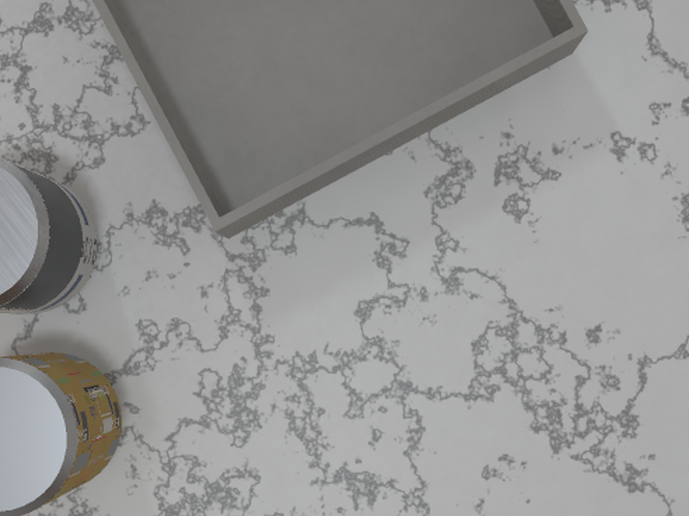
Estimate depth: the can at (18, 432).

589 mm

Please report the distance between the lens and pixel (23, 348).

702 mm

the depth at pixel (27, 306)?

641 mm

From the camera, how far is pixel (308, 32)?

702 mm

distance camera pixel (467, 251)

697 mm

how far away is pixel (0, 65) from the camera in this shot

710 mm

